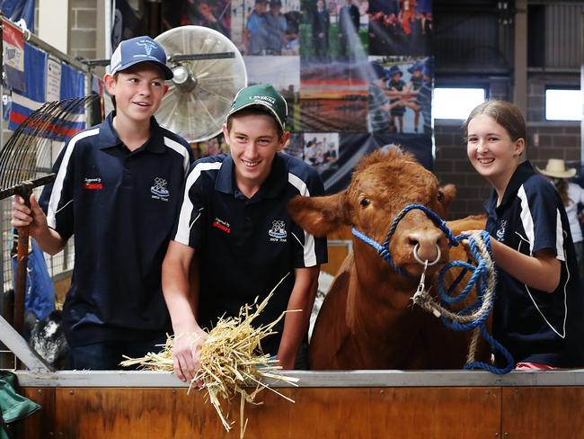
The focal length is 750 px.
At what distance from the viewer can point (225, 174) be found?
119 inches

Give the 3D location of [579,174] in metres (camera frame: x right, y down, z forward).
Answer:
(4.61, -0.73, 11.99)

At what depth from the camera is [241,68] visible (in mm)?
6660

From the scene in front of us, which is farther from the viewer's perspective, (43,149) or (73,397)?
(43,149)

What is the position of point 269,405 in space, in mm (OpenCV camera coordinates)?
(-73, 590, 2383)

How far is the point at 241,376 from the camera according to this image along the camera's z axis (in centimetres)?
231

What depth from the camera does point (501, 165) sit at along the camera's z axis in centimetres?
293

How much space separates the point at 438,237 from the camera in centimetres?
244

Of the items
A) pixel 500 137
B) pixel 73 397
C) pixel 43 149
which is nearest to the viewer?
pixel 73 397

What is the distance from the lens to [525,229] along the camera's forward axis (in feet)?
9.00

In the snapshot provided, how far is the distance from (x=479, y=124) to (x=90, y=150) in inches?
63.2

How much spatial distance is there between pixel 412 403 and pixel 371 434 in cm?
17

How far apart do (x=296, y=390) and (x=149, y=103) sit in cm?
141

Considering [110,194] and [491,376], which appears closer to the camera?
[491,376]

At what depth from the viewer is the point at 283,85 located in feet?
35.0

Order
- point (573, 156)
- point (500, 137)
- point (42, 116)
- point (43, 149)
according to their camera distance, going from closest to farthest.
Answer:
1. point (500, 137)
2. point (42, 116)
3. point (43, 149)
4. point (573, 156)

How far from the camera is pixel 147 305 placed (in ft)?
10.3

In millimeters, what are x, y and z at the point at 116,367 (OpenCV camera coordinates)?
(-735, 619, 3135)

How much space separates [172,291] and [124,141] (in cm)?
74

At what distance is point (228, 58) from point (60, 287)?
2488mm

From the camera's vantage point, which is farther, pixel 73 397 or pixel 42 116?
pixel 42 116

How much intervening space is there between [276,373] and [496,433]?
2.41ft

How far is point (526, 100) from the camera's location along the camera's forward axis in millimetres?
13781
